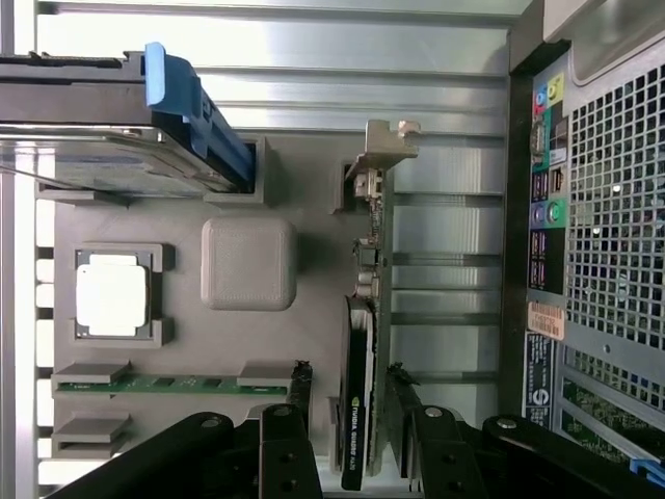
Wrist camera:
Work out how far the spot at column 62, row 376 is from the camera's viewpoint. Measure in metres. 0.240 metres
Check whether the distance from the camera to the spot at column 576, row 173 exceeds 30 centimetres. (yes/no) no
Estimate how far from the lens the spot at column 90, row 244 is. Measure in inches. 9.9 inches
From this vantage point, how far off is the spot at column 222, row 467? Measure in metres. 0.093 metres
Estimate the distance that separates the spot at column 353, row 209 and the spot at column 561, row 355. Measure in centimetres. 15.9 centimetres
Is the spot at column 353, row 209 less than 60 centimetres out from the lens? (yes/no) yes
